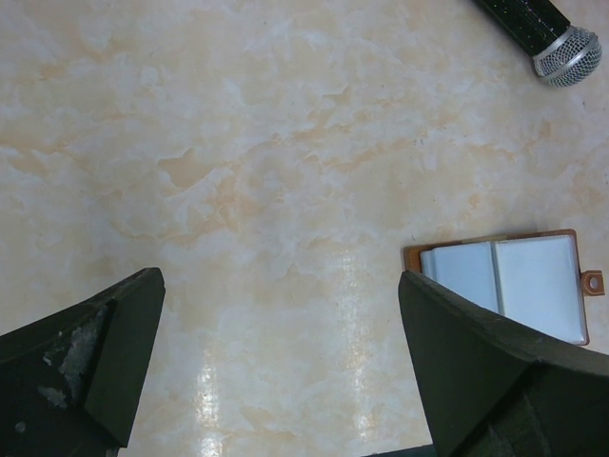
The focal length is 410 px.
In the comparison between pixel x=226, y=282 and pixel x=567, y=389, the closer to the camera is pixel x=567, y=389.
The camera sees pixel x=419, y=420 at a depth of 36 cm.
The vector from pixel x=226, y=282 to pixel x=483, y=278 has a length of 22 cm.
distance from pixel x=371, y=167 to pixel x=419, y=420 is roughly 22 cm
Measured point to point, pixel x=567, y=389 and pixel x=488, y=428 are 3 cm apart.
